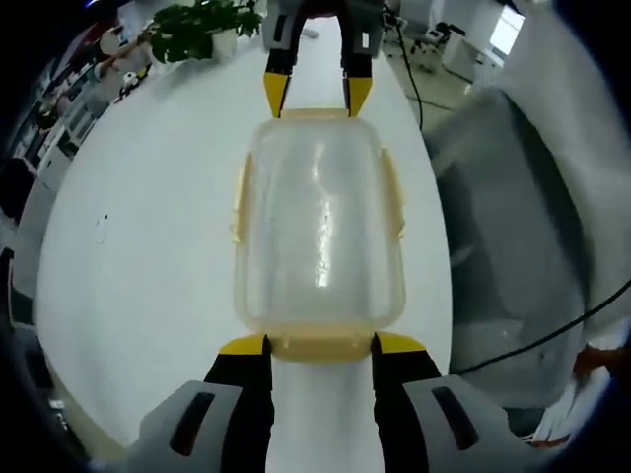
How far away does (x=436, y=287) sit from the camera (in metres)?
0.232

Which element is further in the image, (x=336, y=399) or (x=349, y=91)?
(x=336, y=399)

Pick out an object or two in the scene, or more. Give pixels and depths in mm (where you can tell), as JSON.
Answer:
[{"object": "potted plant", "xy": [192, 25]}, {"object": "white table", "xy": [138, 217]}, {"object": "yellow latch", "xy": [317, 346], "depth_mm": 107}, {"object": "grey mesh chair", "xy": [513, 217]}, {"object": "clear plastic food container", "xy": [317, 222]}]

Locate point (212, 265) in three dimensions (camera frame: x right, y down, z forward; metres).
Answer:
(-0.132, 0.035, 0.228)

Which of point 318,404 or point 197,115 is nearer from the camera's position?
point 318,404

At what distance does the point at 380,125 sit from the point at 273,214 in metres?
0.264

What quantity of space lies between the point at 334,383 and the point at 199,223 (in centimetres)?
25.9

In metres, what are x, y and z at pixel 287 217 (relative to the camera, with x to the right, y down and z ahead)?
(-0.031, -0.018, 0.189)

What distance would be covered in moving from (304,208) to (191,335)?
0.203 metres

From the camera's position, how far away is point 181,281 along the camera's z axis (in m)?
0.218

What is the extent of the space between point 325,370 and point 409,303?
12.4cm

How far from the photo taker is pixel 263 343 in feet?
0.302

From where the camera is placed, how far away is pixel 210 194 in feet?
0.852

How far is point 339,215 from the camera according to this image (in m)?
0.188

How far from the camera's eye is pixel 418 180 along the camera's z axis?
0.934ft

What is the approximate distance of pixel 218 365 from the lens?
6.9 centimetres

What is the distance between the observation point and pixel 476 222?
247mm

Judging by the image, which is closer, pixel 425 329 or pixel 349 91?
pixel 349 91
